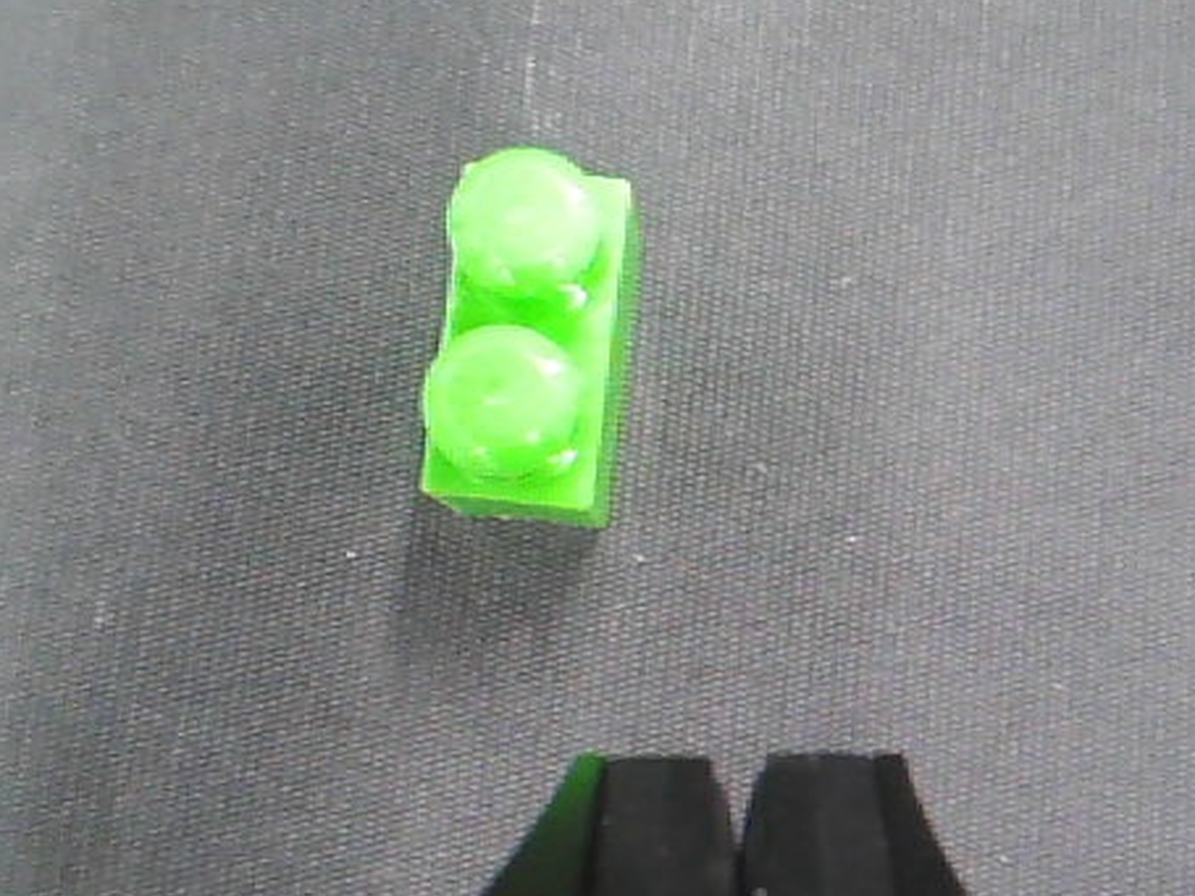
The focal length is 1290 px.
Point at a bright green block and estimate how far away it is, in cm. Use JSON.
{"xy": [526, 374], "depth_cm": 21.9}
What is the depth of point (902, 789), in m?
0.10
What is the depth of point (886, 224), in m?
0.28
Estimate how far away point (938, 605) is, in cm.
26.8
